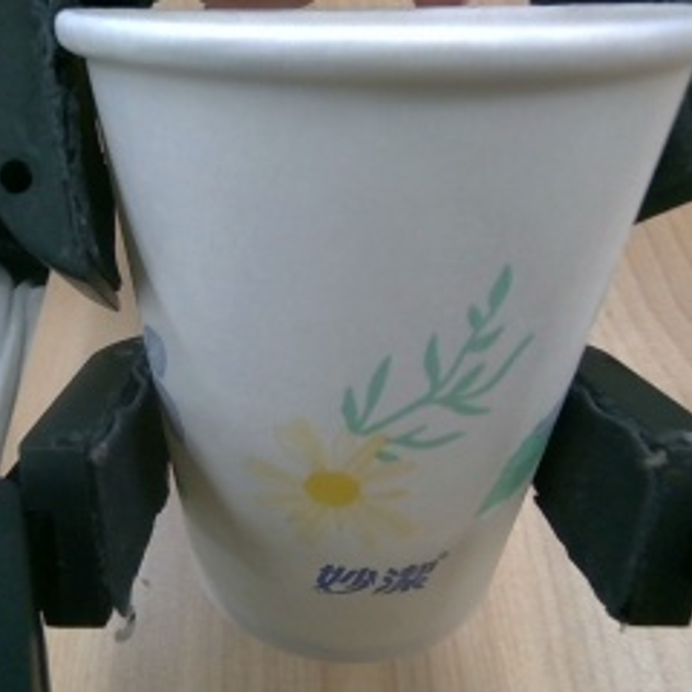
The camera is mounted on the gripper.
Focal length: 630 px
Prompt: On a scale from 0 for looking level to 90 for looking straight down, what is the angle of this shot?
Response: About 55°

